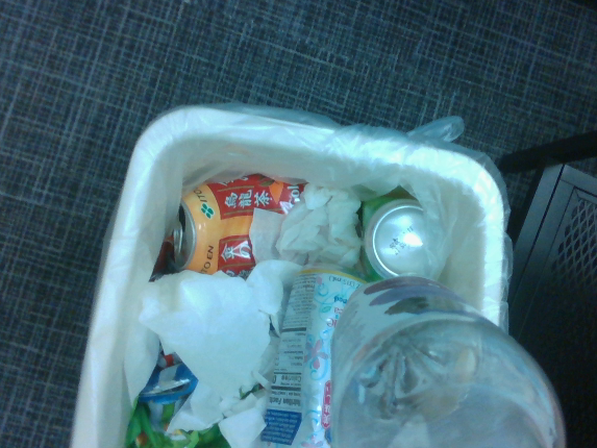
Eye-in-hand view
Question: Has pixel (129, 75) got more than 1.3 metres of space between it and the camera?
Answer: No

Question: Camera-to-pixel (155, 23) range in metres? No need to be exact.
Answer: 0.51 metres from the camera.

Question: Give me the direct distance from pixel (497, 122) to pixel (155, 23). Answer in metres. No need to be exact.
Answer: Roughly 0.30 metres in a straight line.

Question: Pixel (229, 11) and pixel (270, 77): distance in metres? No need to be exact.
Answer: Approximately 0.06 metres.

